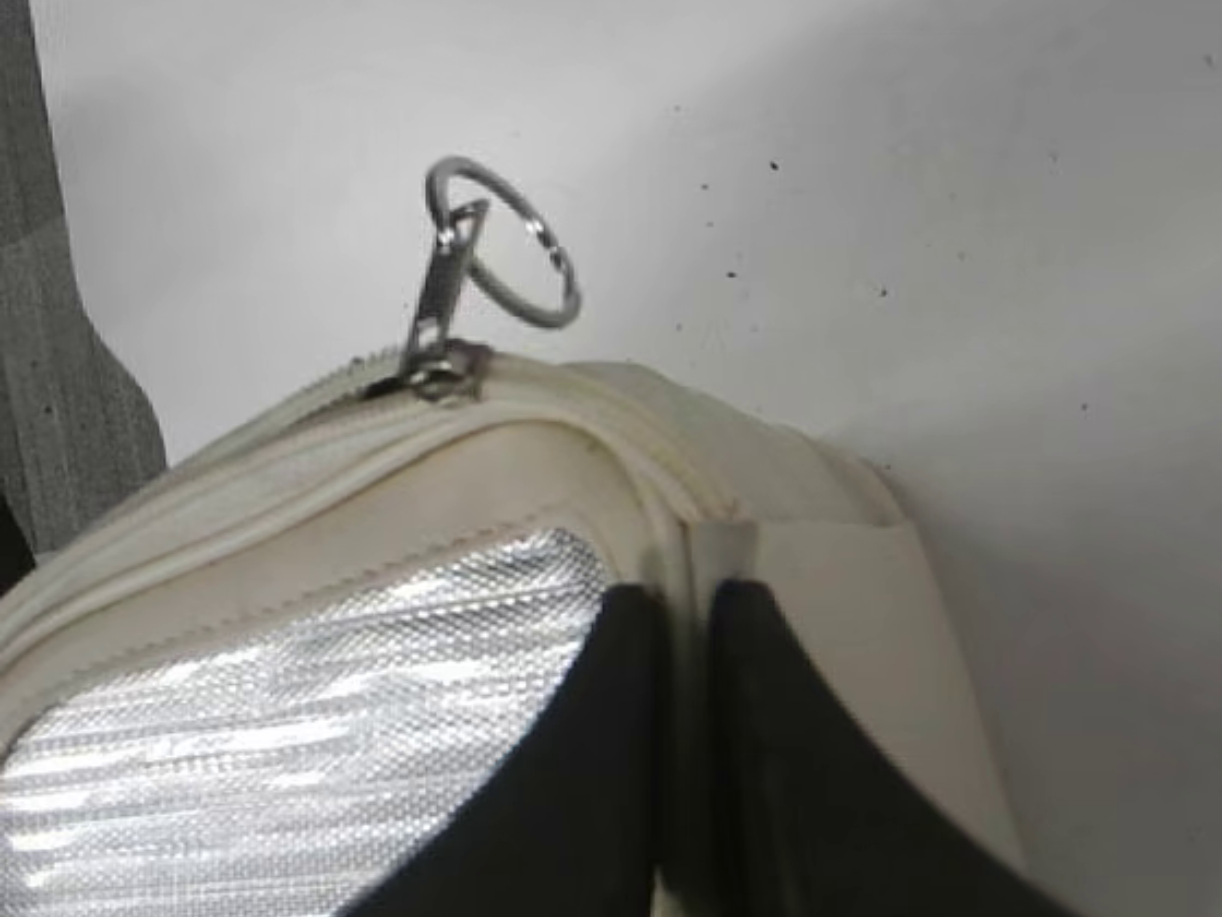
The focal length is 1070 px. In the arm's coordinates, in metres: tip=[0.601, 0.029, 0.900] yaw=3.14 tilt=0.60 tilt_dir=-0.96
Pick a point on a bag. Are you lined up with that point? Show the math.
Bag: at (372, 715)
Spot straight below the gripper: (888, 591)
Offset right in the image ≈ -0.040 m
Offset up in the image ≈ -0.005 m
Image right, in the arm's axes = (cos(yaw), sin(yaw)) = (cos(3.14), sin(3.14)) = (-1.000, 0.002)
Image up, in the arm's axes = (-sin(yaw), cos(yaw)) = (-0.002, -1.000)
Move = offset right × image right + offset up × image up = -0.040 × (-1.000, 0.002) + (-0.005) × (-0.002, -1.000) = (0.040, 0.005) m
Goal = tip + move = (0.601, 0.029) + (0.040, 0.005) = (0.641, 0.034) m
Length of the move = √(0.040² + 0.005²) = 0.040 m
Lined up (within 0.02 m)? 0.040 ≥ 0.02, so no
